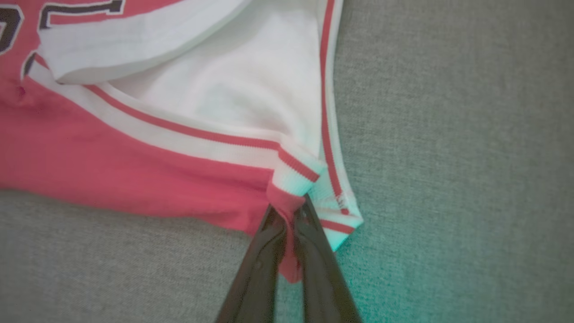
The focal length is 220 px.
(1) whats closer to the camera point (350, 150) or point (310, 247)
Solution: point (310, 247)
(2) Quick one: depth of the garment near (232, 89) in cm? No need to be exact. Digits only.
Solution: 11
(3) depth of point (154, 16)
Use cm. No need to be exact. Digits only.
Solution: 11
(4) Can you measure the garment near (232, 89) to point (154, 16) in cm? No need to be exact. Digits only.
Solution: 6
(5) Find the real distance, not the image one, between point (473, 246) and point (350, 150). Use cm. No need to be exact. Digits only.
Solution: 7
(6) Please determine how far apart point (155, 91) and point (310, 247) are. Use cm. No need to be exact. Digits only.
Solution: 11
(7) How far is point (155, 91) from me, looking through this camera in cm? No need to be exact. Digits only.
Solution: 11
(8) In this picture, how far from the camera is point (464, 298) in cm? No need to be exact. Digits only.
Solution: 10
